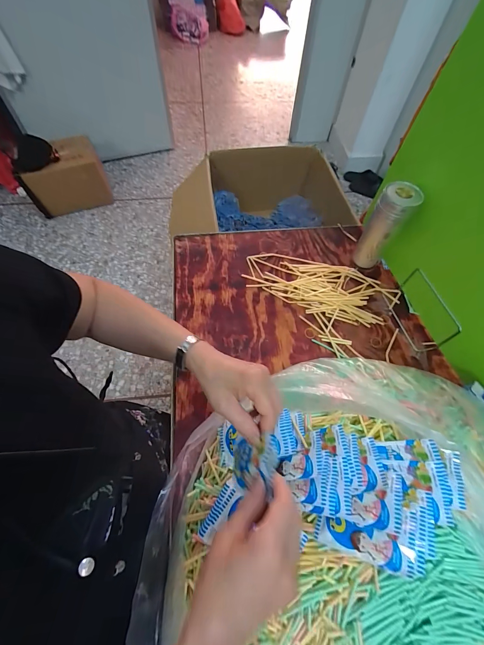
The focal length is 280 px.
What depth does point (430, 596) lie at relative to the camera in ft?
1.00

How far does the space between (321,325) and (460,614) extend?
419mm

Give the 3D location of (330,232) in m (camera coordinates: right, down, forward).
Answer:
(0.230, -0.234, 0.720)

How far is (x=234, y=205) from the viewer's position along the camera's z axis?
3.873ft

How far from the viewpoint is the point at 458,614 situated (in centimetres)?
30.1

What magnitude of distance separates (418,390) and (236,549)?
350mm

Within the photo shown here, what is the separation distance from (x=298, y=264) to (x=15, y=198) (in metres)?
1.99

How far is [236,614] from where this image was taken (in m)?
0.20

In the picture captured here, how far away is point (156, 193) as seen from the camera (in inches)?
71.60

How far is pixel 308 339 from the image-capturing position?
1.839 ft

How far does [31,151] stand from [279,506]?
208.2cm

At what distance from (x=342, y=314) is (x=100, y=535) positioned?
521 millimetres

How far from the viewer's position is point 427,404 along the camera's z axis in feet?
1.35

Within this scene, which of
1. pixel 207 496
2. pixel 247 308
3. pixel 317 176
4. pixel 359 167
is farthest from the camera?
pixel 359 167

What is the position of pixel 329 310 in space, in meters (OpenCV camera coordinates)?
(0.184, -0.025, 0.586)

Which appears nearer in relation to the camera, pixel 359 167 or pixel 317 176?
pixel 317 176

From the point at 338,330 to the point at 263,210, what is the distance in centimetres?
86.7

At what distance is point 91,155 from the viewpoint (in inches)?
60.92

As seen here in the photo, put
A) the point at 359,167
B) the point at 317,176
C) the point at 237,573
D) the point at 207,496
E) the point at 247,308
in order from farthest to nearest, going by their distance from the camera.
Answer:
the point at 359,167 > the point at 317,176 > the point at 247,308 > the point at 207,496 > the point at 237,573

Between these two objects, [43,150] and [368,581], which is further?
[43,150]

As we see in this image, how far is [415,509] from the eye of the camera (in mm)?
318

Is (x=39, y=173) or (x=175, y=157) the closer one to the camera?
(x=39, y=173)

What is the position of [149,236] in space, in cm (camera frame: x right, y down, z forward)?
(-53.4, -49.8, 161.3)
